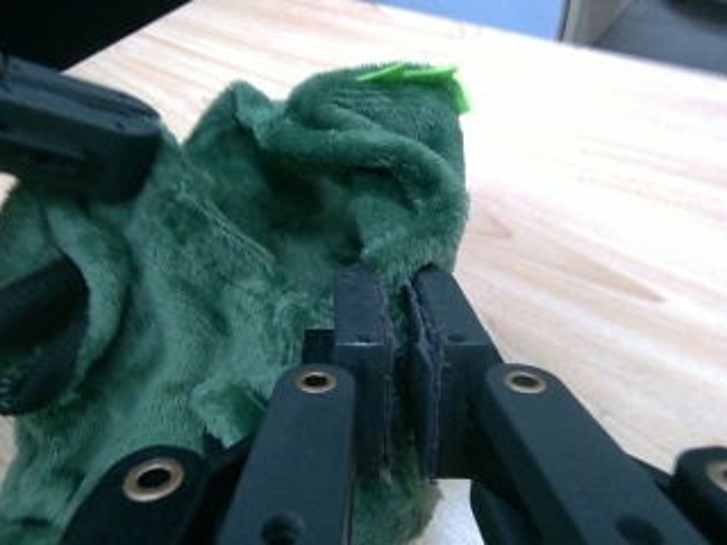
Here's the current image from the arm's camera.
1. For this image, determine the depth of the point at (585, 166).
11.1 inches.
2. Find the depth of the point at (117, 141).
5.3 inches.
3. From the camera's point of view, which is nearer: the point at (296, 180) or the point at (512, 55)?
The point at (296, 180).
